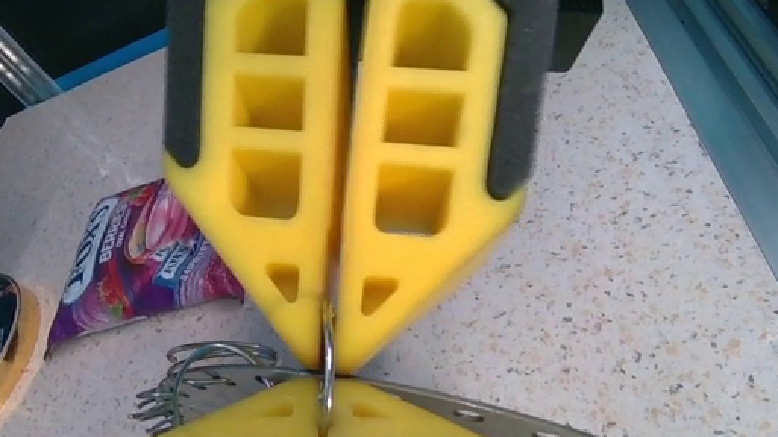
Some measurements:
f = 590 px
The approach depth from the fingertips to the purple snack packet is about 0.248 m.
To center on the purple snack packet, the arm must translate left.
